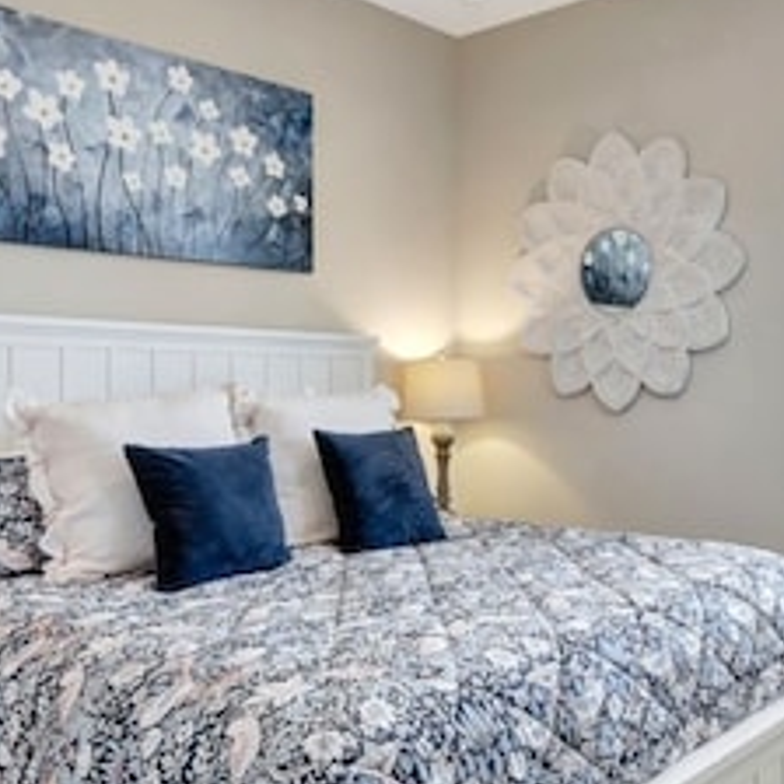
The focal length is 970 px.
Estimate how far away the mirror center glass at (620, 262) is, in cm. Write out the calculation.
Endpoints: (615, 227), (615, 309)
Actual span ~ 32.5 cm
Span in pixels = 309 - 227 = 82 px
Distance = focal length * actual span / span in pixels = 970 * 32.5 / 82 = 384.5 cm
